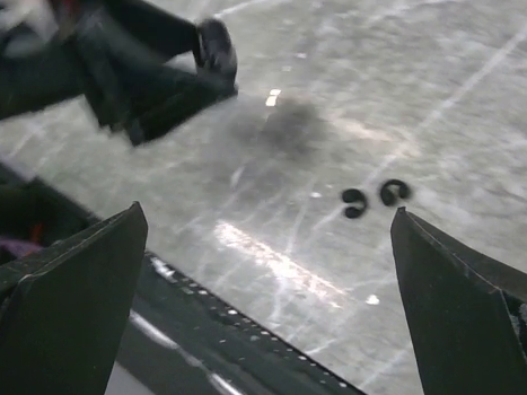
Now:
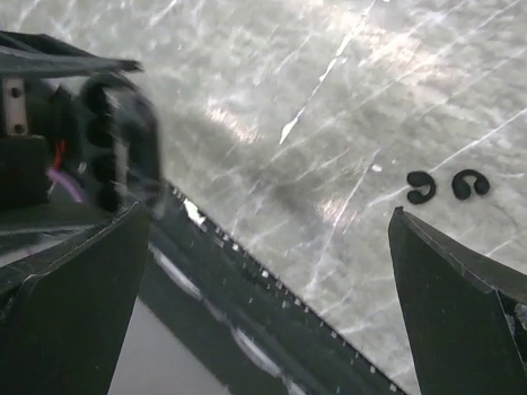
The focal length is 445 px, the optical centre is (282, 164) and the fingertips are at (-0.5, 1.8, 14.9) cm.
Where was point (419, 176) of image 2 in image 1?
[351, 194]
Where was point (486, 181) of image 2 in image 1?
[407, 186]
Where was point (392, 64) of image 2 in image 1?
[314, 106]
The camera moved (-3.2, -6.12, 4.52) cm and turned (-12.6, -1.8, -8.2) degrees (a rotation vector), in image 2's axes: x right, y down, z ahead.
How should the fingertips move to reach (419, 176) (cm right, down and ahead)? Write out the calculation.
Same point in image 1: (351, 194)
Lens distortion: small
Corrected for the turn = (351, 194) rotated by (12.6, 1.8, 8.2) degrees = (368, 107)
Shift in y = 107 − 176 = -69 px
Pixels from centre = 107 − 164 = -57 px
Depth = (focal length × move down − pixels from centre × move ahead) ÷ shift = (445 × (-6.12) − (-57) × 4.52) ÷ (-69) = (-2723.4 − (-257.64)) ÷ (-69) = -2465.76 ÷ (-69) = 35.7 cm
Right of the camera = (x − centre x) × depth ÷ focal length = (419 − 282) × 35.7 ÷ 445 = 11.0 cm
Down from the camera = (y − centre y) × depth ÷ focal length = (176 − 164) × 35.7 ÷ 445 = 1.0 cm
Offset = (right, down, depth) − fingertips = (11.0, 1.0, 35.7) − (-0.5, 1.8, 14.9) = (11.5, -0.8, 20.8) cm
Would the fingertips close on that exact spot? no
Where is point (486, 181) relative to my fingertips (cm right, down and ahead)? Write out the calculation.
Same point in image 1: (407, 186)
Lens distortion: small
Corrected for the turn = (407, 186) rotated by (12.6, 1.8, 8.2) degrees = (426, 107)
Shift in y = 107 − 181 = -74 px
Pixels from centre = 107 − 164 = -57 px
Depth = (focal length × move down − pixels from centre × move ahead) ÷ shift = (445 × (-6.12) − (-57) × 4.52) ÷ (-74) = (-2723.4 − (-257.64)) ÷ (-74) = -2465.76 ÷ (-74) = 33.3 cm
Right of the camera ≈ 15.4 cm
Down from the camera ≈ 1.2 cm
Offset = (right, down, depth) − fingertips = (15.4, 1.2, 33.3) − (-0.5, 1.8, 14.9) = (15.9, -0.6, 18.4) cm
Would the fingertips close on that exact spot? no
